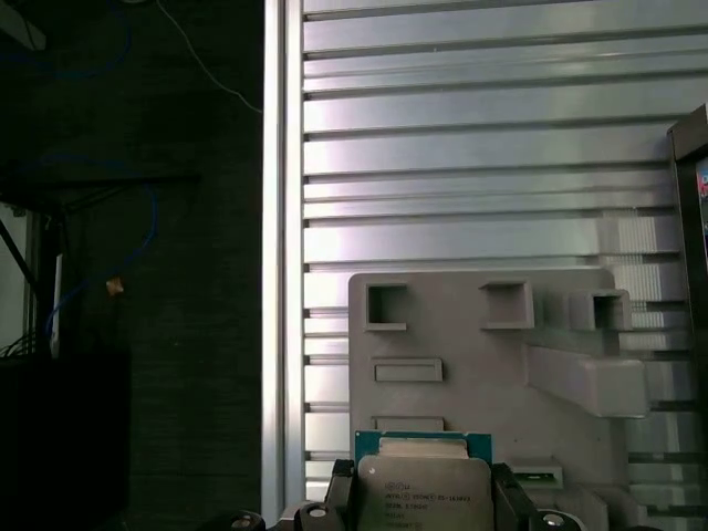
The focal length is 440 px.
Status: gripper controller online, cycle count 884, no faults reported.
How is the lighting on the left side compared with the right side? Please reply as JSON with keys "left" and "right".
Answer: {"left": "dark", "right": "bright"}
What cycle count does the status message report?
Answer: 884 cycles
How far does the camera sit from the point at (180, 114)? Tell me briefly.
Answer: Around 53.3 inches.
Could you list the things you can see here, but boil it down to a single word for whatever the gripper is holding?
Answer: Processor
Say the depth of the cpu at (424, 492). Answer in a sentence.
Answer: It's 5.4 inches away.
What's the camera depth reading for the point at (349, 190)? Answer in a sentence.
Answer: It's 15.3 inches away.
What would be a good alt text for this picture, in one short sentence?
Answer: A robot gripper holds a computer processor above a grey fixture on a ribbed metal table.
